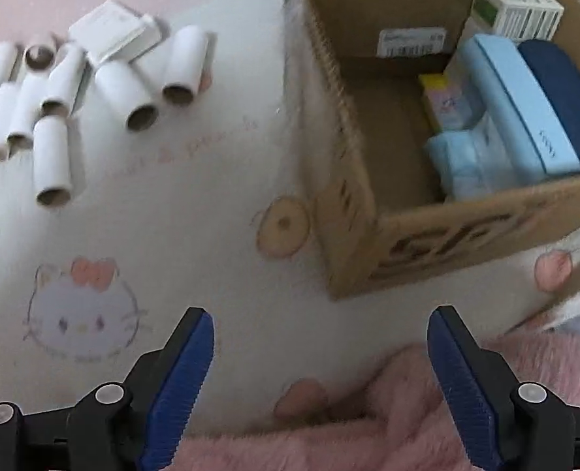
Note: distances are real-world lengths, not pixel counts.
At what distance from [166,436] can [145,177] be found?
36.9cm

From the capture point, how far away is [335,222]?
0.889ft

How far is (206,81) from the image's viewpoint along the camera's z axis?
45.1 cm

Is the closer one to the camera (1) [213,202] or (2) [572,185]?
(2) [572,185]

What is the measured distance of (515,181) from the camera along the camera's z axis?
0.29 meters

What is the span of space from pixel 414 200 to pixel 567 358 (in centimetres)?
20.3

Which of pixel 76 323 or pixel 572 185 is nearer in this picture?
pixel 572 185

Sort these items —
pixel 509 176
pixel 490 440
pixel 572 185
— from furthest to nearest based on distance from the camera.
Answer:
pixel 509 176 > pixel 572 185 > pixel 490 440

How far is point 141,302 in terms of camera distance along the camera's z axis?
34.4 cm

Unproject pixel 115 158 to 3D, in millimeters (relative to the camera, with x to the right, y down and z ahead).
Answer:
(-204, -87, 433)

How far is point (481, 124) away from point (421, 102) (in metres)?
0.09

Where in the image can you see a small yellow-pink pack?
(444, 103)

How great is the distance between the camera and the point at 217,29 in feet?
1.63

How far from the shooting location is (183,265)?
348mm

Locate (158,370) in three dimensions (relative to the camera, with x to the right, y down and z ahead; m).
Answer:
(-0.030, 0.031, 0.084)

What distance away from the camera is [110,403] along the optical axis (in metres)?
0.07

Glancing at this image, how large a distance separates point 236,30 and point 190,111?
14.8cm

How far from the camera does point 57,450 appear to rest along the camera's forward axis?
6.3 centimetres
